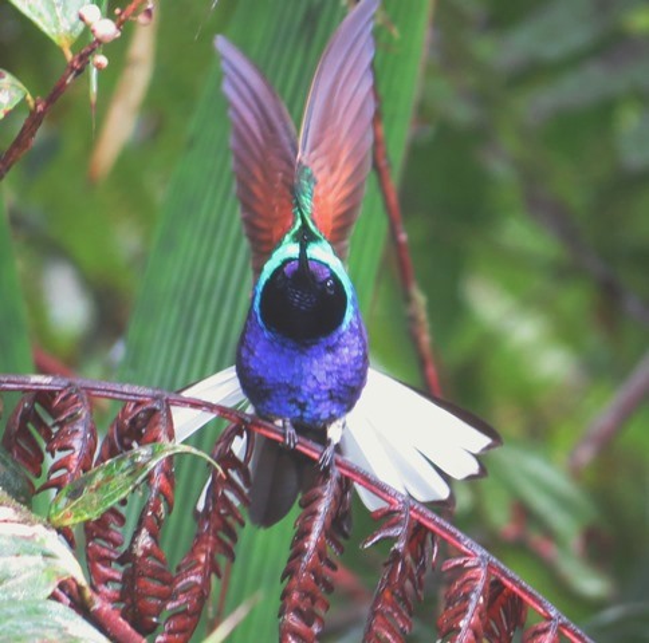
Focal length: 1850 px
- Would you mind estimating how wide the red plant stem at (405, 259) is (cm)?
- Approx. 0.4 centimetres.
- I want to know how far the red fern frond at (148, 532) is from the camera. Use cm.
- Approx. 35.6 centimetres.
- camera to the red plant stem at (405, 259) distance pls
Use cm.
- Approx. 51.7 centimetres.
